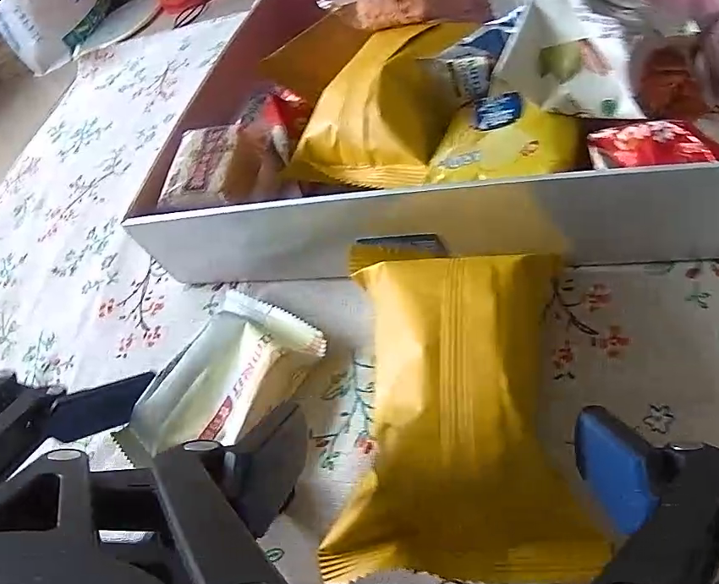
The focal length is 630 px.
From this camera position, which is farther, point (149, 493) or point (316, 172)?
point (316, 172)

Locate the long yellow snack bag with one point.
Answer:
[467, 413]

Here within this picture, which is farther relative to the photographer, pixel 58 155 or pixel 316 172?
pixel 58 155

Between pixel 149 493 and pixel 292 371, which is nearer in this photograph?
pixel 149 493

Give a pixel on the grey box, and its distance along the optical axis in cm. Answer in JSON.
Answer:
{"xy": [653, 219], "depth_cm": 17.9}

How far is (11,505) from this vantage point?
7.6cm

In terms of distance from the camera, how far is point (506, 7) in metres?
0.262

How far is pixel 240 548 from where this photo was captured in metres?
0.070

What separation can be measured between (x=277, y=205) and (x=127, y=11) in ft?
5.280

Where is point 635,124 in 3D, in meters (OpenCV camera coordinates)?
(0.090, -0.055, 0.188)

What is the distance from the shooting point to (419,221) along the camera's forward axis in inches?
8.18

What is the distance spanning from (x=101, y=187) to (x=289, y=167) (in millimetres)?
180

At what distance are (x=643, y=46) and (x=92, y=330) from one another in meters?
0.278

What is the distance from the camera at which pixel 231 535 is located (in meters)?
0.073

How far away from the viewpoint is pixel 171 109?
1.329ft

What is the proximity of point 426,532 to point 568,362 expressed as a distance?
3.34 inches

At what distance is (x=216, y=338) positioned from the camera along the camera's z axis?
241mm

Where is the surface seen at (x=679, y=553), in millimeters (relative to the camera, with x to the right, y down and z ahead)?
(36, 31, 61)

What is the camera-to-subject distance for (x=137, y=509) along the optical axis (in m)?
0.086
